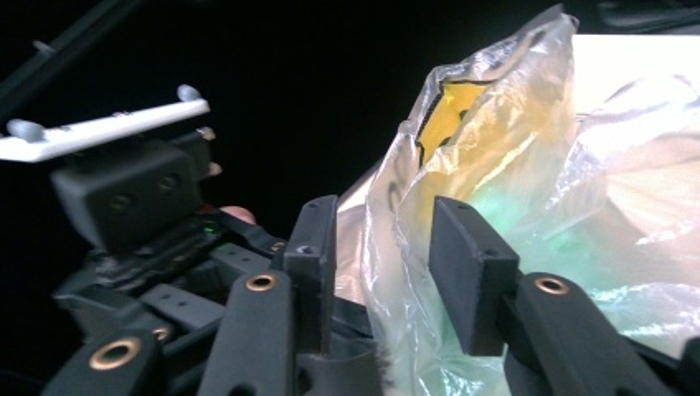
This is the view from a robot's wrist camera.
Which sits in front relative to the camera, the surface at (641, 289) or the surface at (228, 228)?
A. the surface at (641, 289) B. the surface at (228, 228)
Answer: B. the surface at (228, 228)
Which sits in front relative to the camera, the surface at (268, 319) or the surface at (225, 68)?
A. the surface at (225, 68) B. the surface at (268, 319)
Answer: B. the surface at (268, 319)
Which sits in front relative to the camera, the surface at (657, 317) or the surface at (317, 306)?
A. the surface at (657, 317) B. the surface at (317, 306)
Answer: B. the surface at (317, 306)
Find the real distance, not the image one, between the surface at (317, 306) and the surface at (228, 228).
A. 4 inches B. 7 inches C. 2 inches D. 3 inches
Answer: A. 4 inches
